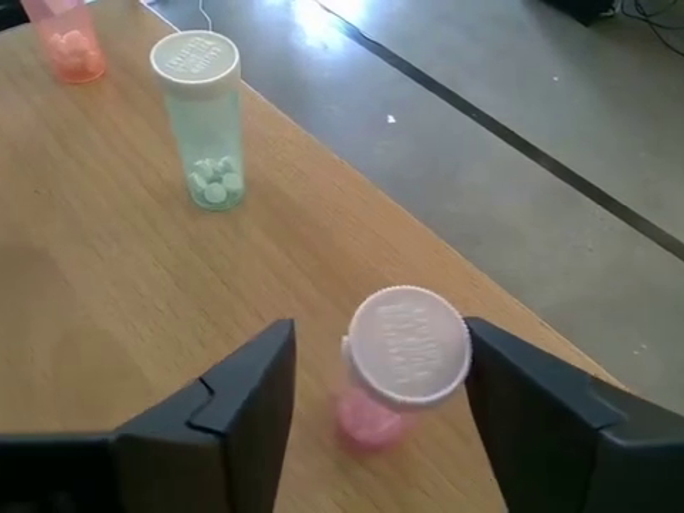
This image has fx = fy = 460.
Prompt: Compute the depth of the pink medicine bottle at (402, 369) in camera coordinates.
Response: Roughly 0.093 meters from the viewpoint.

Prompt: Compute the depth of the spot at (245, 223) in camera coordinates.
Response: Roughly 0.185 meters from the viewpoint.

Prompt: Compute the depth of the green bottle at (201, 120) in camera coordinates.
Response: Roughly 0.147 meters from the viewpoint.

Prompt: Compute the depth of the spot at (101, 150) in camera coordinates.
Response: Roughly 0.197 meters from the viewpoint.

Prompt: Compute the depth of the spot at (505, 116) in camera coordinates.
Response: Roughly 1.804 meters from the viewpoint.

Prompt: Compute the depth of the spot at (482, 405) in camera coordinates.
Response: Roughly 0.093 meters from the viewpoint.

